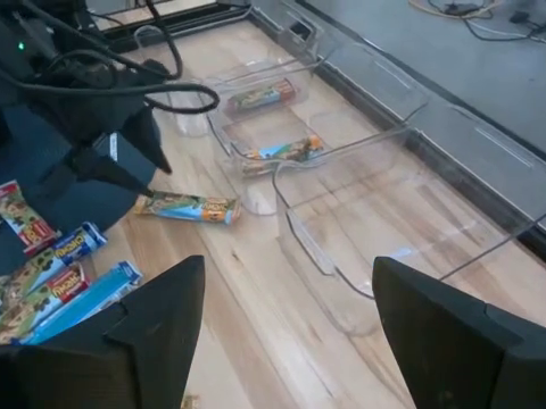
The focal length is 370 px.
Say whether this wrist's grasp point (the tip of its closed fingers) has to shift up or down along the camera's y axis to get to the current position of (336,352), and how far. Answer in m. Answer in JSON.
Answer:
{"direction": "down", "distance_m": 0.126}

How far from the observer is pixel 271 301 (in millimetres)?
394

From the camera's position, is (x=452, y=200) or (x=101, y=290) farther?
(x=452, y=200)

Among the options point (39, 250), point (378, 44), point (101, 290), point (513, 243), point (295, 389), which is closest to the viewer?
point (295, 389)

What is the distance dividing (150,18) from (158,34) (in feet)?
0.260

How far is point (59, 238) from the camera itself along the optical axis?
0.424 meters

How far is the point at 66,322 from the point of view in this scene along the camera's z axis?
35.7 centimetres

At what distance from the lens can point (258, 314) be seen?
38.4 centimetres

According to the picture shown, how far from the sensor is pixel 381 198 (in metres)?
0.491

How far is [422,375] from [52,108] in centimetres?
34.7

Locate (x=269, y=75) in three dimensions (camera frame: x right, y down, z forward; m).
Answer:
(-0.008, -0.232, 0.665)

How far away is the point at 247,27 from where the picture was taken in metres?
0.782

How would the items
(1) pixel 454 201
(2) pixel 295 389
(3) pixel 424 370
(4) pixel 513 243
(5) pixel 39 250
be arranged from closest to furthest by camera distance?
(3) pixel 424 370, (2) pixel 295 389, (5) pixel 39 250, (4) pixel 513 243, (1) pixel 454 201

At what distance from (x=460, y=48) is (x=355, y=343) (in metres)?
2.727

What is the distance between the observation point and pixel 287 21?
0.737 m

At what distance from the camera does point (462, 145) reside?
1.526 feet

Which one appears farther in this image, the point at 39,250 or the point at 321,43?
the point at 321,43

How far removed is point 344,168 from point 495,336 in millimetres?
438

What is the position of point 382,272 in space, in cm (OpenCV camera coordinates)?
(3.0, 1.8, 10.2)

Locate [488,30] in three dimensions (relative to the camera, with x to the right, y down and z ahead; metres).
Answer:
(1.528, -1.241, 2.682)

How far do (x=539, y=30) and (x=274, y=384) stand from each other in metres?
3.310

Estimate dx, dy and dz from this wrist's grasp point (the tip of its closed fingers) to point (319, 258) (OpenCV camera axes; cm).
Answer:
(3.6, 3.0, 22.8)

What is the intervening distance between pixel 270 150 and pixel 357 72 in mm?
188

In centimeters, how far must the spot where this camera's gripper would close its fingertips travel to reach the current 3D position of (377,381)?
29.4

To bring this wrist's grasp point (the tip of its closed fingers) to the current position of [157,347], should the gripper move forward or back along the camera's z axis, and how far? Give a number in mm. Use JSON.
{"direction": "back", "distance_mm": 42}

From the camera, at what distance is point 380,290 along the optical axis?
103mm

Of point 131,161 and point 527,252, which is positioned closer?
point 527,252
